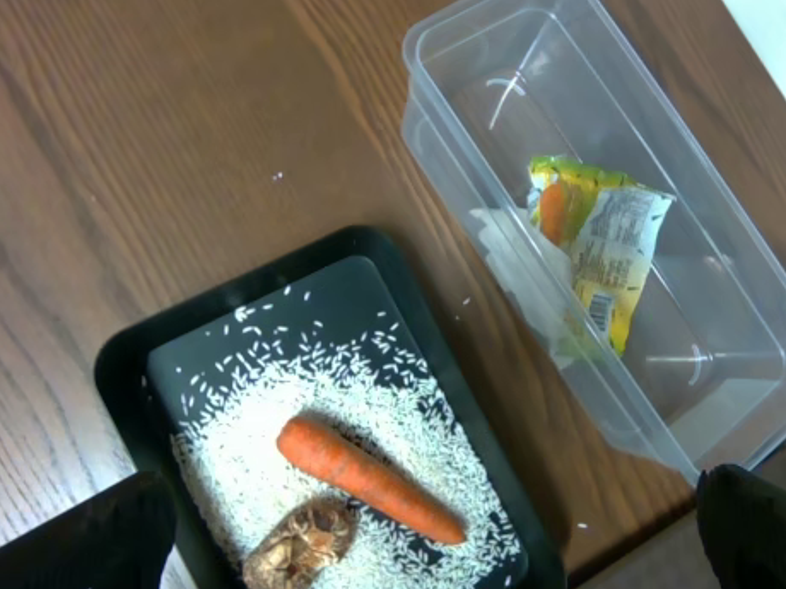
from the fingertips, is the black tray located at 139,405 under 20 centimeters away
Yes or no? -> no
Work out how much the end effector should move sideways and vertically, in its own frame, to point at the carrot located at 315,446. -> The gripper should go 7.3 centimeters to the left and 15.2 centimeters down.
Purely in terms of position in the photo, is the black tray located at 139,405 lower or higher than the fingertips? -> The black tray located at 139,405 is higher in the photo.
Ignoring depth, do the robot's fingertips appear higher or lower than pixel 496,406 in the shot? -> The robot's fingertips are lower in the shot.
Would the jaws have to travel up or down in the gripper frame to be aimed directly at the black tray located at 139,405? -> Go down.
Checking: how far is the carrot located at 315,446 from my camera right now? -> I'd say 33.2 centimeters.
